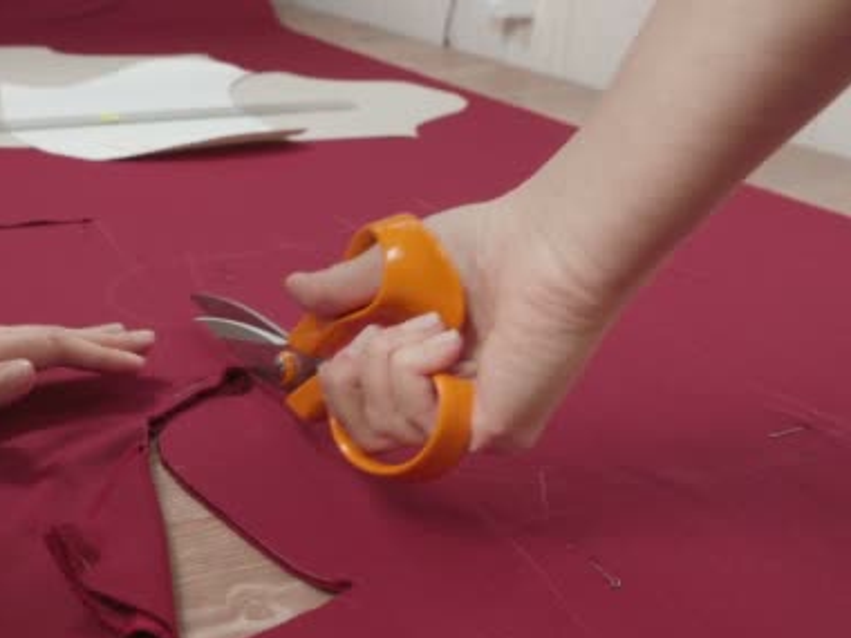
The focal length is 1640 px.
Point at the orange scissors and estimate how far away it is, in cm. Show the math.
Position in the image: (325, 339)
Opposite edges: (198, 319), (473, 383)
Size in the image = √((473 − 198)² + (383 − 319)²) = 282 px
Physical size ≈ 15.0 cm
Depth = focal length × physical size ÷ size in the image = 1640 × 15.0 ÷ 282 = 87.2 cm
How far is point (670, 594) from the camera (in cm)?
79.5
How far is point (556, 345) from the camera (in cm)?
74.5
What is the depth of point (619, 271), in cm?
71.2
